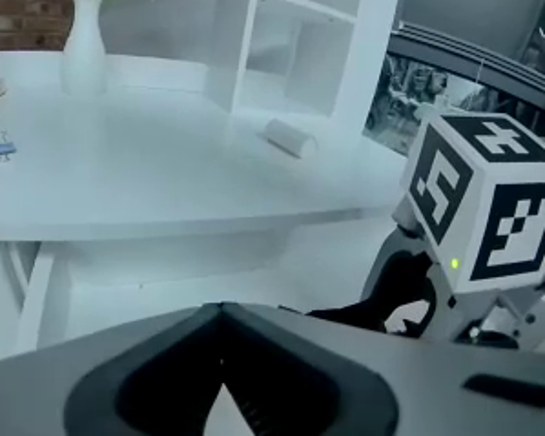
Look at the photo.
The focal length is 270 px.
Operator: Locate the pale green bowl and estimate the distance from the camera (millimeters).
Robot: not in this picture
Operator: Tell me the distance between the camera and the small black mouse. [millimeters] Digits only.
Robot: not found
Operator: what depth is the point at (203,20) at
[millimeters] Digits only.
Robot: 762
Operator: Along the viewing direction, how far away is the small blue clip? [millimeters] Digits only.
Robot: 193
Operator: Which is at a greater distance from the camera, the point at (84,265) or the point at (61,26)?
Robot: point at (61,26)
